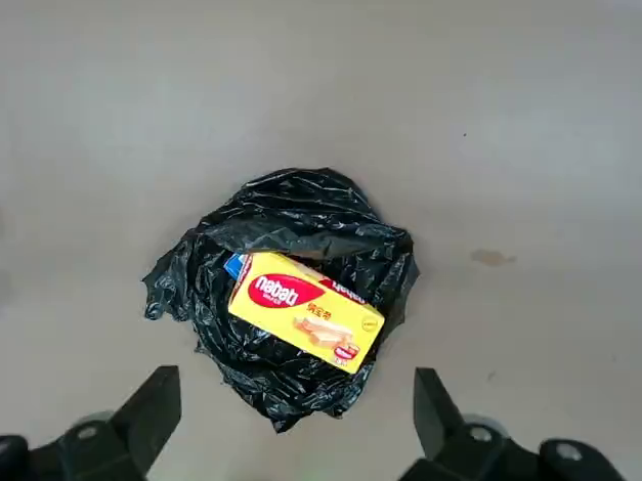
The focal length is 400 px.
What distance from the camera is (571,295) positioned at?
0.638 meters

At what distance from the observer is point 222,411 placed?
67.3cm

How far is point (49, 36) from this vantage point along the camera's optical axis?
0.552 meters

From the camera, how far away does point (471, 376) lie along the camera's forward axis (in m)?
0.665

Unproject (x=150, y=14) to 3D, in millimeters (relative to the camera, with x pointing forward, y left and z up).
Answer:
(548, 236, 312)

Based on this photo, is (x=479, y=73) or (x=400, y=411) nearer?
(x=479, y=73)

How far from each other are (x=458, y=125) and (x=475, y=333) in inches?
13.09

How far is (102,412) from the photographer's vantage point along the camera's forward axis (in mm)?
671

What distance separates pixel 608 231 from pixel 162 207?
2.277 ft

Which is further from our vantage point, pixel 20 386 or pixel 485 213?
pixel 20 386

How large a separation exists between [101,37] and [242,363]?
51.5 cm

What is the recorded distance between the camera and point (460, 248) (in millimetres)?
622

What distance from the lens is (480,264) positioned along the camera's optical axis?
2.058ft

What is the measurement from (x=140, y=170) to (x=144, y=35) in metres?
0.187

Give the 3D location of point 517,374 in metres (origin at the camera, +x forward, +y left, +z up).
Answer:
(0.665, -0.332, -0.226)

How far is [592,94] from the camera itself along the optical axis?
57.9 centimetres

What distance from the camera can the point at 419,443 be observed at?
0.687 meters

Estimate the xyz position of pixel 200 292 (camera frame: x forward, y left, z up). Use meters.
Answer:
(0.607, 0.185, -0.079)

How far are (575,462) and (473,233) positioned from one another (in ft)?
1.854

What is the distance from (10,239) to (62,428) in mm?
335
